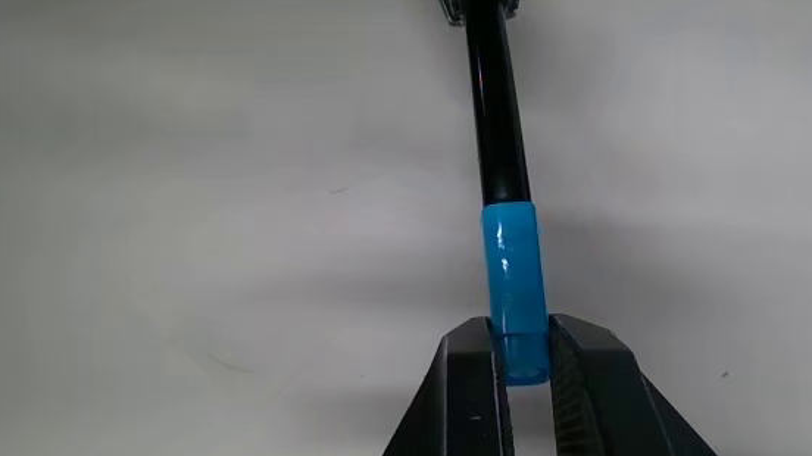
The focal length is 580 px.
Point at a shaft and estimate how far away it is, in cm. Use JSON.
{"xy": [490, 99], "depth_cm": 11.0}
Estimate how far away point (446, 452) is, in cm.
6.5
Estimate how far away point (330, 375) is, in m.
0.170
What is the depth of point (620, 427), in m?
0.066
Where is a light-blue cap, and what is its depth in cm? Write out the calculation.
Pixel: (509, 283)
Opposite edges: (508, 202), (526, 385)
Size in the image = sqrt((526 - 508)^2 + (385 - 202)^2) = 184 px
Physical size ≈ 3.2 cm
Distance = focal length * physical size / size in the image = 580 * 3.2 / 184 = 10.1 cm
